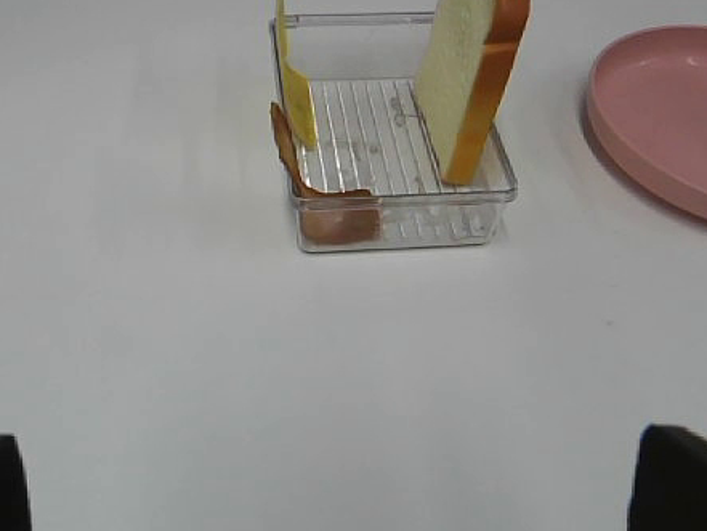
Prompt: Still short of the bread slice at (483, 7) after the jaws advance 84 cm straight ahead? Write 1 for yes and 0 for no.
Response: 0

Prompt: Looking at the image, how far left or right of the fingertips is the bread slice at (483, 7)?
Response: 0.094 m to the right, more or less.

